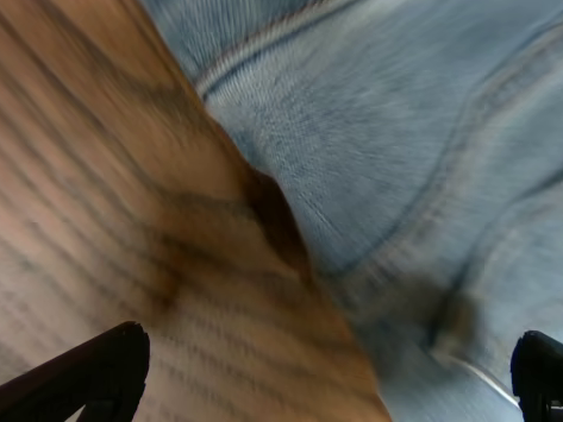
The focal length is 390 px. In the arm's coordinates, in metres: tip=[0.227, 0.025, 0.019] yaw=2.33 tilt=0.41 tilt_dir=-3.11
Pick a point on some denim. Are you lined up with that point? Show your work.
Denim: pixel (473, 126)
Where the gripper would land: (304, 301)
Gap right in the image ≈ 0.057 m
Gap up in the image ≈ 0.057 m
Image right, in the arm's axes = (cos(yaw), sin(yaw)) = (cos(2.33), sin(2.33)) = (-0.688, 0.725)
Image up, in the arm's axes = (-sin(yaw), cos(yaw)) = (-0.725, -0.688)
Move = gap right × image right + gap up × image up = 0.057 × (-0.688, 0.725) + 0.057 × (-0.725, -0.688) = (-0.081, 0.002) m
Goal = tip + move = (0.227, 0.025) + (-0.081, 0.002) = (0.146, 0.027) m
Distance to move = √((-0.081)² + 0.002²) = 0.081 m
Lined up (within 0.02 m)? 0.081 ≥ 0.02, so no
